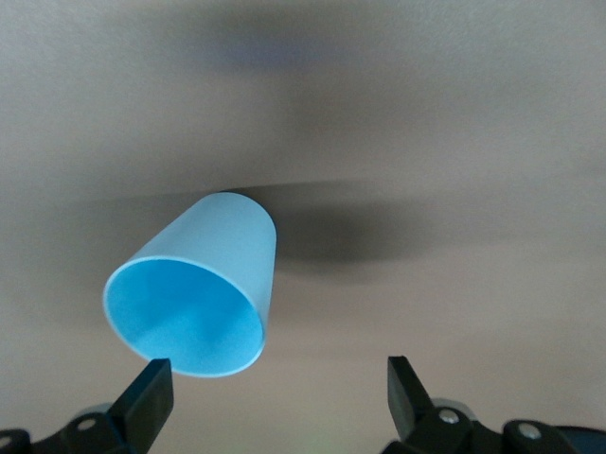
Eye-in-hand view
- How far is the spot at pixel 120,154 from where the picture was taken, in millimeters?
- 221 millimeters
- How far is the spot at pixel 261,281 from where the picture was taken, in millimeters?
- 178 millimeters
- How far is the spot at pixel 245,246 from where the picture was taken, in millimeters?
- 183 millimeters
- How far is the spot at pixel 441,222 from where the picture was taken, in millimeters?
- 220 millimeters
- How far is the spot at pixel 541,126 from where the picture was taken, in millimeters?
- 184 millimeters
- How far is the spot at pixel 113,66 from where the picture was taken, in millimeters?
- 194 millimeters
